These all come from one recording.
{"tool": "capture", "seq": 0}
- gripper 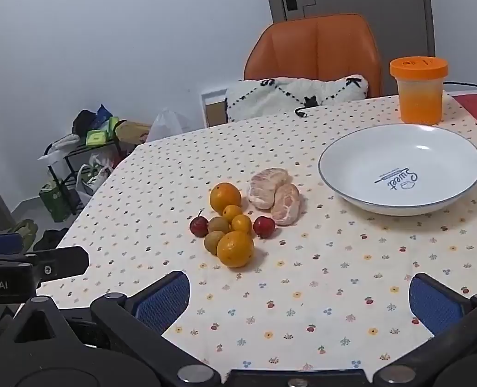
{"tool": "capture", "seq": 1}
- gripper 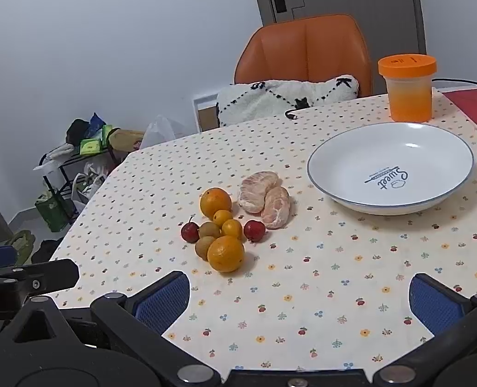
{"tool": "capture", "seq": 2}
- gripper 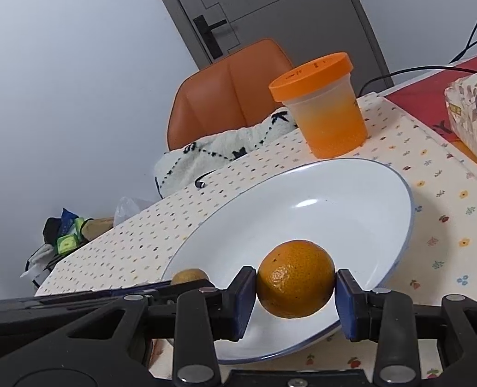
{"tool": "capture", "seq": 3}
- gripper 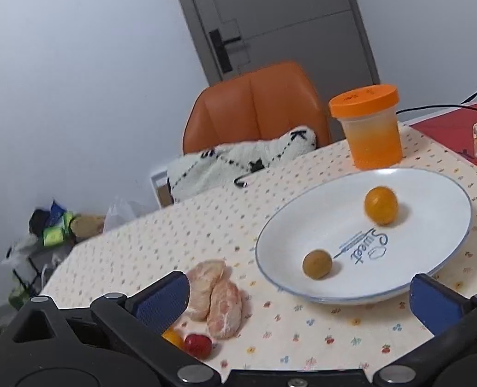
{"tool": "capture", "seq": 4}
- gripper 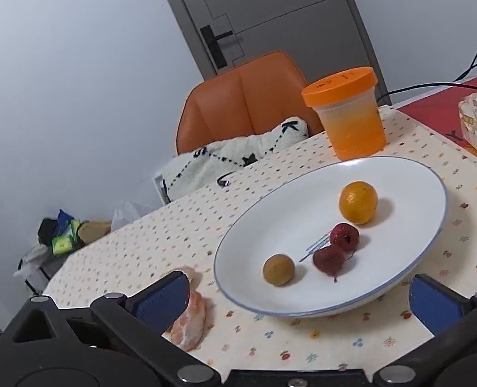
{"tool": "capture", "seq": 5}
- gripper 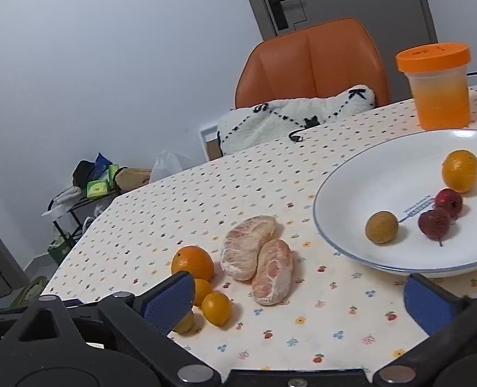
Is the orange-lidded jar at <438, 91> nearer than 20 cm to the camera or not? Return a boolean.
False

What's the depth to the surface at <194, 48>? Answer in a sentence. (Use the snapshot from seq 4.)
The surface at <194, 48> lies at roughly 167 cm from the camera.

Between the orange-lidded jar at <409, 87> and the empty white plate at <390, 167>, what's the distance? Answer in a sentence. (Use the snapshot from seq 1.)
The segment joining the orange-lidded jar at <409, 87> and the empty white plate at <390, 167> has a length of 18 cm.

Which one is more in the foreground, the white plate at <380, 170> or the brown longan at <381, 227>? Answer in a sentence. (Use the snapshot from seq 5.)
Weighing the white plate at <380, 170> against the brown longan at <381, 227> for camera distance, the nearer is the brown longan.

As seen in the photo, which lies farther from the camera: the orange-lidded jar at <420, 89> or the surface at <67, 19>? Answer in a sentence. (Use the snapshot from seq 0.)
Of the two, the orange-lidded jar at <420, 89> and the surface at <67, 19>, the farther is the surface at <67, 19>.

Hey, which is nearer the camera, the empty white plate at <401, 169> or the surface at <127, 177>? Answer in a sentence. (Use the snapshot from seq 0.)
From the camera's viewpoint, the closer of the empty white plate at <401, 169> and the surface at <127, 177> is the empty white plate at <401, 169>.

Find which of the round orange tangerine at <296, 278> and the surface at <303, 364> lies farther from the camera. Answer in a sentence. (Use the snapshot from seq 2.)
Out of the round orange tangerine at <296, 278> and the surface at <303, 364>, the one further from the camera is the surface at <303, 364>.

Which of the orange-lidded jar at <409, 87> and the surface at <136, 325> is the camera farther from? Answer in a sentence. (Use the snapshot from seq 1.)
From the camera's viewpoint, the farther of the orange-lidded jar at <409, 87> and the surface at <136, 325> is the orange-lidded jar at <409, 87>.

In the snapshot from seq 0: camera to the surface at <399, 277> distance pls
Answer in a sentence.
The image puts the surface at <399, 277> at a depth of 29 cm.

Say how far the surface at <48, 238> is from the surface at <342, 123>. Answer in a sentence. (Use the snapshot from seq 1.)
The distance from the surface at <48, 238> to the surface at <342, 123> is 238 cm.

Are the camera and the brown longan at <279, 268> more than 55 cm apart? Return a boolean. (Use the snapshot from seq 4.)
False

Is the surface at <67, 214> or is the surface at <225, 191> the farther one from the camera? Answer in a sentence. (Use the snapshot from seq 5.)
Of the surface at <67, 214> and the surface at <225, 191>, the one sitting further away is the surface at <67, 214>.

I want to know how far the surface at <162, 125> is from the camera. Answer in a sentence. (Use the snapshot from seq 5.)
The distance between the lens and the surface at <162, 125> is 193 cm.

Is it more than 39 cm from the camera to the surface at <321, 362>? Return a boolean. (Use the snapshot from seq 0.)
False

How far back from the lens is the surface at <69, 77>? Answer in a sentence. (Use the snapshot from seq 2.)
The camera is separated from the surface at <69, 77> by 169 cm.

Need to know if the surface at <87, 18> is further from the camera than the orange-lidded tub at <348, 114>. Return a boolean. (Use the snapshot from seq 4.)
True

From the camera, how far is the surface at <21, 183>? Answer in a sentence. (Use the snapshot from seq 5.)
From the lens, the surface at <21, 183> is about 224 cm away.

